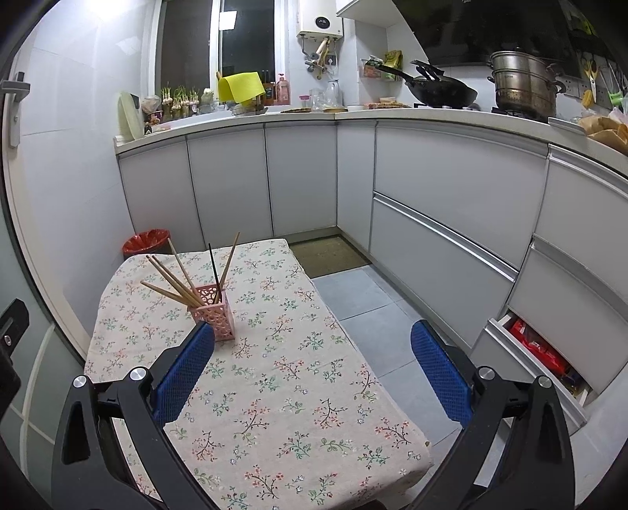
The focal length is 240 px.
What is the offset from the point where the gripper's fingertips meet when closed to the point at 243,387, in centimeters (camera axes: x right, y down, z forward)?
(-12.3, 18.7, 23.1)

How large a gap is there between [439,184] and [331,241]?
88.7cm

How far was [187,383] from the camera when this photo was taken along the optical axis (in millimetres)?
78

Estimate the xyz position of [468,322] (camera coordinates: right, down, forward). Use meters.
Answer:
(0.494, 0.212, 0.643)

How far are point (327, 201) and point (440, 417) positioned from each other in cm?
122.0

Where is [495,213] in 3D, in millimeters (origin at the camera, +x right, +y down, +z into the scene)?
(469, -112, 492)

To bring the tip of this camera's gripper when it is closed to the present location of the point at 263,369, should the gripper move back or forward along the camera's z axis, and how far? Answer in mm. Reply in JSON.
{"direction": "forward", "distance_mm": 265}

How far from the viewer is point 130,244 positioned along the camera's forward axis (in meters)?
0.928

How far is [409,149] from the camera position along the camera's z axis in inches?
29.47

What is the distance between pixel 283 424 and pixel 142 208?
1224 mm

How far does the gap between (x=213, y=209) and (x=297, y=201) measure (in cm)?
46.5

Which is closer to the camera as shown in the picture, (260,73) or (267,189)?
(267,189)

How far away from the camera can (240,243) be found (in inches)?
52.39

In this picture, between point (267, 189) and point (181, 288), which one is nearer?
point (181, 288)

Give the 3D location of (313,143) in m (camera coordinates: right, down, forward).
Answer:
(-0.008, -0.606, 1.200)

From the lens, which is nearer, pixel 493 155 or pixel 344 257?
pixel 493 155

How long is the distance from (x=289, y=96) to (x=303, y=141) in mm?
652

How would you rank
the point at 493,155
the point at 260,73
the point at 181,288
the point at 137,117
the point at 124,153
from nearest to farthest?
the point at 181,288 → the point at 493,155 → the point at 124,153 → the point at 137,117 → the point at 260,73

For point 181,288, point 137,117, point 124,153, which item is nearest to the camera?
point 181,288

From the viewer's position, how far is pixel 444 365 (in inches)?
3.00

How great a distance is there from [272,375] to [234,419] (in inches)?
4.19

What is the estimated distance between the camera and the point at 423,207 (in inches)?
30.03

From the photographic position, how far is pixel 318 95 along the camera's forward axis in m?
1.412

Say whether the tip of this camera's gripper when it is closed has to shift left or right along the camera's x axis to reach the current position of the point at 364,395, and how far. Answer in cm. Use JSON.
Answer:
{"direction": "right", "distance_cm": 7.9}

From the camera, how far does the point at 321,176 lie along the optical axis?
1309 millimetres

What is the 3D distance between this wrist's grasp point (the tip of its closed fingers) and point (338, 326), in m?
0.371

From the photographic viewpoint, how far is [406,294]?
0.983 meters
